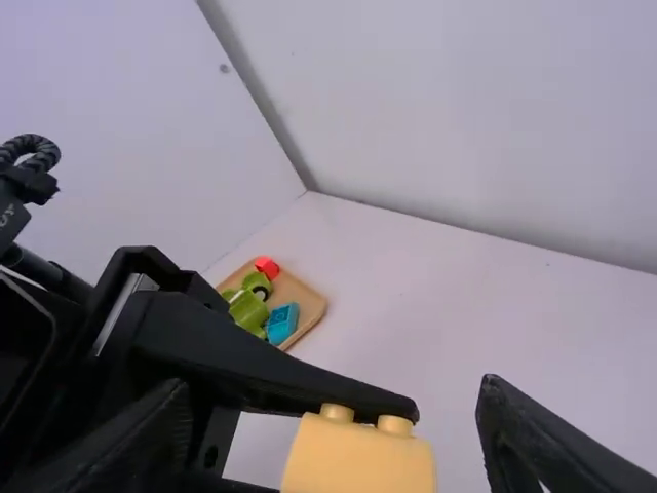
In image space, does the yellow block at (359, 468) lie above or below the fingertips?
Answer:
Below
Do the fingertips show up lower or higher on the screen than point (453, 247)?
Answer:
Lower
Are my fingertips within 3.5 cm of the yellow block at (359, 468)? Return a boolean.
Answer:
True
